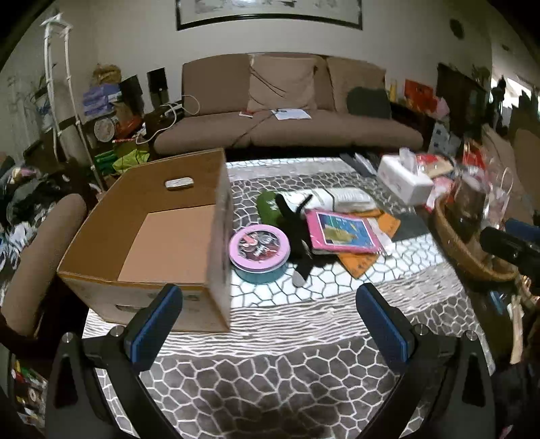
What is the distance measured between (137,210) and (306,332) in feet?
1.607

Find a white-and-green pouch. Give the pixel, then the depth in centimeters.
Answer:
(341,196), 45.8 centimeters

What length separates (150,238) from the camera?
445mm

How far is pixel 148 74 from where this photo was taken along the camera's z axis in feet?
3.907

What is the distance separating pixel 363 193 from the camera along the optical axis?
1.576 ft

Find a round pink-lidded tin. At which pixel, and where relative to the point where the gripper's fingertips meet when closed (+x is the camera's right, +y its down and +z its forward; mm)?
(259,250), offset (-18, 6, 232)

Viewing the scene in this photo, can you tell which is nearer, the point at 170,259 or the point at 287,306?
the point at 287,306

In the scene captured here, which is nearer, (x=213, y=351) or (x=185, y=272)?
(x=213, y=351)

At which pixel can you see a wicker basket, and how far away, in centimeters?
(449, 236), 34.8 centimeters

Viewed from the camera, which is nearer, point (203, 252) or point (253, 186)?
point (203, 252)

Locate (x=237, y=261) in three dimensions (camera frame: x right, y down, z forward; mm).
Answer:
(-54, 58, 344)

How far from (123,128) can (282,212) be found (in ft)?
5.202

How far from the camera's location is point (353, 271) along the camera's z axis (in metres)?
0.363

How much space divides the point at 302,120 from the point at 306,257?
1.007 metres

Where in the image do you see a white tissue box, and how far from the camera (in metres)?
(401, 178), 0.490 metres

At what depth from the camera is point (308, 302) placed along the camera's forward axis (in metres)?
0.335

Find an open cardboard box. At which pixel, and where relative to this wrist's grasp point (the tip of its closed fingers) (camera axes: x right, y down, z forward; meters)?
(162, 232), offset (-0.261, -0.020, 0.330)

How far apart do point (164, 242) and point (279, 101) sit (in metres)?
1.338

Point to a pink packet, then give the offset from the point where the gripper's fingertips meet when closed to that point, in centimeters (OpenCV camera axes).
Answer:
(344,232), offset (14.9, -2.3, 27.0)

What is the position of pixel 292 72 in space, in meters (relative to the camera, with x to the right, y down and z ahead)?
(0.170, -1.150, 1.239)

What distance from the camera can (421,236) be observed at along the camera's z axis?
428 mm

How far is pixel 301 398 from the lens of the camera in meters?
0.216

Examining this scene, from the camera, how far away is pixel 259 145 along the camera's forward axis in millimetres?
1108
